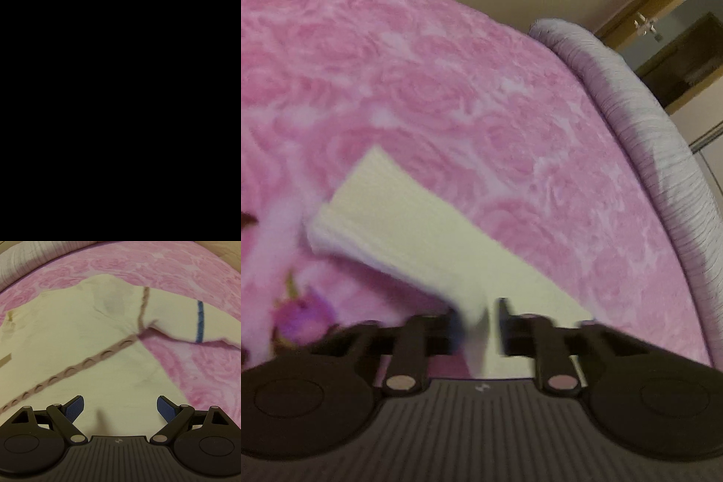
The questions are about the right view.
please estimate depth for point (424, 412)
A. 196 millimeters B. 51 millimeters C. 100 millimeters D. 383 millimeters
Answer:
B
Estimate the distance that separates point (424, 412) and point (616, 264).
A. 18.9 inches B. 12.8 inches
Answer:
B
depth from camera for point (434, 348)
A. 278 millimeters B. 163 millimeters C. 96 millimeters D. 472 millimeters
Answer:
C
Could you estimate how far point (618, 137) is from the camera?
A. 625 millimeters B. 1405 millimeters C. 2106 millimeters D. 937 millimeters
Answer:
A
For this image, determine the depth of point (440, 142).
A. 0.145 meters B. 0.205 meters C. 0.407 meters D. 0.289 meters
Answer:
B
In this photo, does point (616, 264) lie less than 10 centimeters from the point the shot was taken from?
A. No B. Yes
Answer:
A
